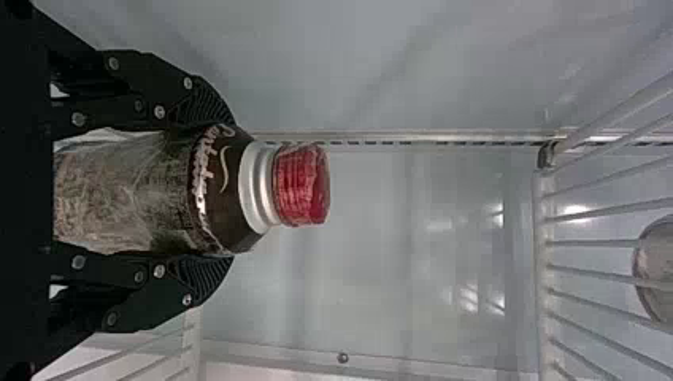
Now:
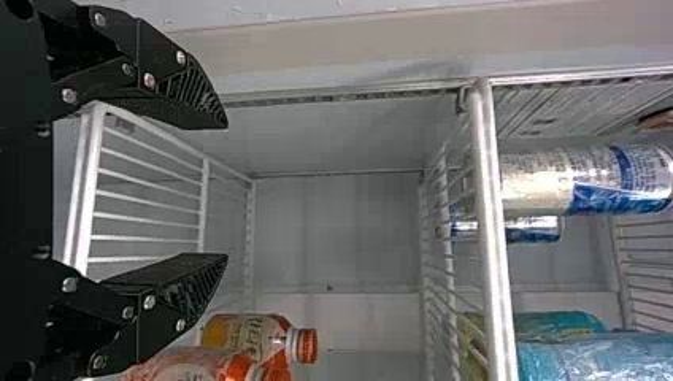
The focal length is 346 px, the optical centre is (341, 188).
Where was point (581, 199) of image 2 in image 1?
out of view
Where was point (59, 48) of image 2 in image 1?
on the gripper
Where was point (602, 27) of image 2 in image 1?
out of view
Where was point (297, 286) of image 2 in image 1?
[287, 351]
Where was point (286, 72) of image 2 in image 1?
out of view
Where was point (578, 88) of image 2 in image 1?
out of view
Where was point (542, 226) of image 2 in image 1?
out of view
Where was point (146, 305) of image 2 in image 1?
on the gripper
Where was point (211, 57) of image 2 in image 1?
out of view
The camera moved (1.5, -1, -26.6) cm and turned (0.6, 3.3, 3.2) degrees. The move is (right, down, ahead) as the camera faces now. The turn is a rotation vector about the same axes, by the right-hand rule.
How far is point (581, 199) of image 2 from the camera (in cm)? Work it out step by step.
Match in image 1: out of view, so can't triangulate
Depth ≈ 24.0 cm
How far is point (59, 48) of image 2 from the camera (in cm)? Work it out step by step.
Match in image 1: it moves with the camera, so can't triangulate
Depth ≈ 10.4 cm
